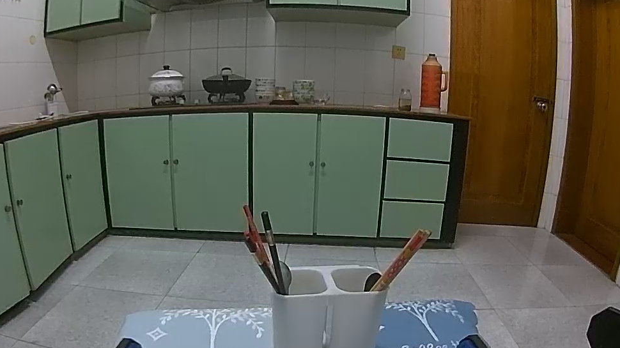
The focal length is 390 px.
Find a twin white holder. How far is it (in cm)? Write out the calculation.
Position in the image: (325, 308)
Endpoints: (272, 318), (381, 314)
Size in the image = sqrt((381 - 272)^2 + (318 - 314)^2) = 109 px
True size: about 14.3 cm
Depth = focal length * true size / size in the image = 390 * 14.3 / 109 = 51.2 cm
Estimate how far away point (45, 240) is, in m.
1.618
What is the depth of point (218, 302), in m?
1.654
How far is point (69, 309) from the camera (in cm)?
149.2
